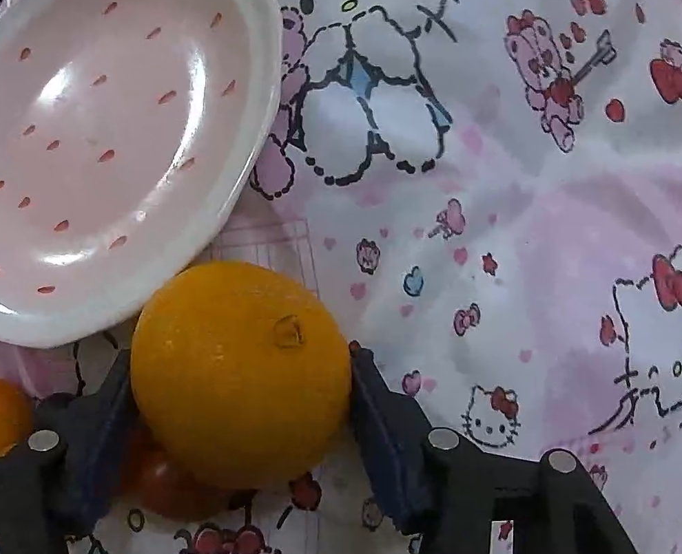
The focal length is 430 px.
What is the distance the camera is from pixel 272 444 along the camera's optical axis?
0.092m

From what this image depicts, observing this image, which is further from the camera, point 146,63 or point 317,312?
point 146,63

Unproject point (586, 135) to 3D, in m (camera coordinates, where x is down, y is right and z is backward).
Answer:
(-0.049, 0.094, -0.133)

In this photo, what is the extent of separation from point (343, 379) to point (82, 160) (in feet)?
0.482

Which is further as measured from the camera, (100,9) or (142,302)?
(100,9)

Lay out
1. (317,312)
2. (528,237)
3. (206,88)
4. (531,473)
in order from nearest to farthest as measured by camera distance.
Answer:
1. (531,473)
2. (317,312)
3. (528,237)
4. (206,88)

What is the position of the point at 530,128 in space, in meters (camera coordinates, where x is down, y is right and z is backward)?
(-0.050, 0.070, -0.135)

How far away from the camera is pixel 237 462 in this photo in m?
0.092

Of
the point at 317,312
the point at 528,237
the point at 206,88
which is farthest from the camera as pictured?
the point at 206,88

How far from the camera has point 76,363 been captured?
144 millimetres

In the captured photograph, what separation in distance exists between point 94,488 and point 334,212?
0.336ft

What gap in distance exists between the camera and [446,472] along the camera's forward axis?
2.95 inches

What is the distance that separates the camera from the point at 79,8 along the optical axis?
0.158 m

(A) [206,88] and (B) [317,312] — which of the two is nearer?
(B) [317,312]

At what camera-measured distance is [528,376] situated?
0.112 m

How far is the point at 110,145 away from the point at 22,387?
0.393 ft

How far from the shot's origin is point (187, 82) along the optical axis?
153mm

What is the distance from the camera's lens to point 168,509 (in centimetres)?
11.5

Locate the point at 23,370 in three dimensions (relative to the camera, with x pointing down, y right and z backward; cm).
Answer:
(4.6, -14.0, -14.9)

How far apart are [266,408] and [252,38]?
0.124 meters

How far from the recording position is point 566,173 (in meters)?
0.133

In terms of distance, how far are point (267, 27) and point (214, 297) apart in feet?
0.318

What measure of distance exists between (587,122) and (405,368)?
111 millimetres
